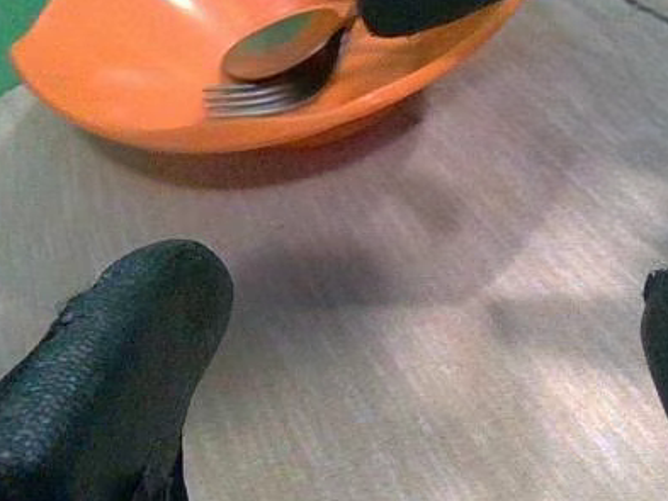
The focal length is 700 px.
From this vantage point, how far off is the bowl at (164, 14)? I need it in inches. 11.6 in
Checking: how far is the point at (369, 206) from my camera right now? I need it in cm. 23.7 cm
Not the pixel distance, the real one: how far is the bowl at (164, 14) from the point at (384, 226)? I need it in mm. 144 mm
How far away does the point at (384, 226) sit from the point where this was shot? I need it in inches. 9.1 in
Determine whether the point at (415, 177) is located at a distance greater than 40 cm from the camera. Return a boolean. false
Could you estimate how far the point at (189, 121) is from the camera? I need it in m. 0.274 m
